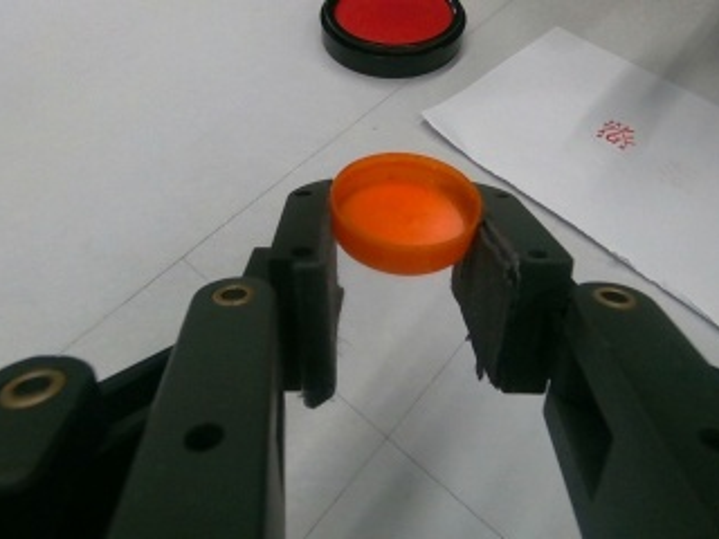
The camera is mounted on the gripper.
the spot at pixel (538, 270) or the spot at pixel (430, 34) nearer to camera
Reply in plain English. The spot at pixel (538, 270).
If you measured from the camera, how much farther would the spot at pixel (416, 483) be than the shallow orange cap near (407, 212)? Reply in plain English. Roughly 4.9 cm.
Of the spot at pixel (562, 380) and the spot at pixel (625, 272), which has the smaller depth? Reply in plain English. It looks like the spot at pixel (562, 380) is nearer.
What depth would a depth sensor at the camera report for the spot at pixel (578, 317)? Reply in plain English. About 6.4 cm.
Can you measure the spot at pixel (578, 317) to the shallow orange cap near (407, 212)? Reply in plain English. Somewhere around 3.2 cm.
please estimate depth for the spot at pixel (693, 423)
Reply in plain English. About 4.7 cm from the camera.
distance from the spot at pixel (693, 423) to the spot at pixel (562, 380)? Reply in plain English. They're about 1.9 cm apart.
